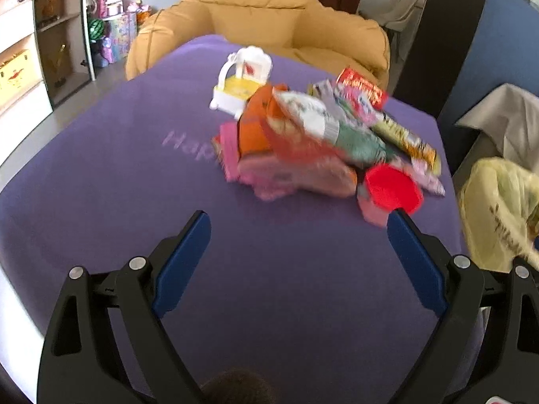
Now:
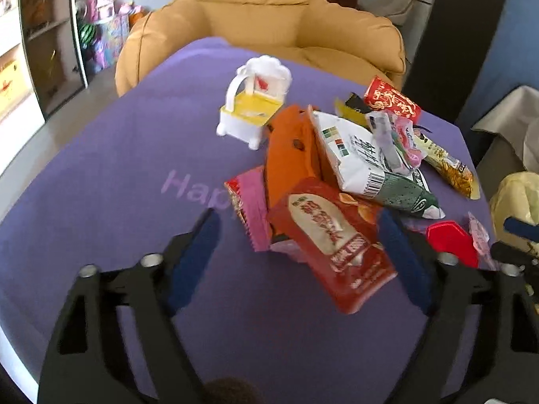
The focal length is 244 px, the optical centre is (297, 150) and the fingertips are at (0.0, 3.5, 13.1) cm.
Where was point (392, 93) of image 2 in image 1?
[360, 81]
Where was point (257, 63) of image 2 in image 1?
[245, 52]
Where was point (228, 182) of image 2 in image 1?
[214, 138]
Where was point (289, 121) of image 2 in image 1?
[263, 95]
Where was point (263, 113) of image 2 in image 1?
[247, 90]
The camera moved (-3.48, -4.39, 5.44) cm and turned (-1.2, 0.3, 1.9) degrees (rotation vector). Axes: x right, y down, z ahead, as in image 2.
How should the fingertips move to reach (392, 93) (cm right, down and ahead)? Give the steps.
Same point in image 1: (360, 81)
Lens distortion: too large to triangulate
Depth: about 31.0 cm
Right of the camera: about 13.0 cm
Down from the camera: about -7.7 cm
From the fingertips = (right, down, depth) - fingertips = (13.0, -7.7, 31.0) - (0.0, 3.5, 13.1) = (13.0, -11.2, 17.9) cm
Between the fingers? no
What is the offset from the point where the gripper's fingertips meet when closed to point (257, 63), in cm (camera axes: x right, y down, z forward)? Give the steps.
Same point in image 1: (245, 52)
Lens distortion: too large to triangulate
Depth: about 26.4 cm
Right of the camera: about -4.7 cm
Down from the camera: about -9.9 cm
From the fingertips = (right, down, depth) - fingertips = (-4.7, -9.9, 26.4) - (0.0, 3.5, 13.1) = (-4.7, -13.4, 13.3) cm
Between the fingers? no
